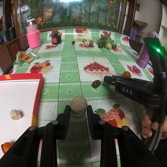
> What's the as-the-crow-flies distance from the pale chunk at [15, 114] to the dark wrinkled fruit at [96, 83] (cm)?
about 20.3 cm
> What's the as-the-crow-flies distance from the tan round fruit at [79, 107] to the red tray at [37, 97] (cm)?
about 10.1 cm
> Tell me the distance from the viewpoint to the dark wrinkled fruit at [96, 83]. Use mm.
about 201 mm
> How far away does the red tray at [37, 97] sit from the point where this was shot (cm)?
about 15.4 cm
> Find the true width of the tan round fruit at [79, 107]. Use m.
about 0.025 m
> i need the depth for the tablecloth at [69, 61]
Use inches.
about 11.0 in
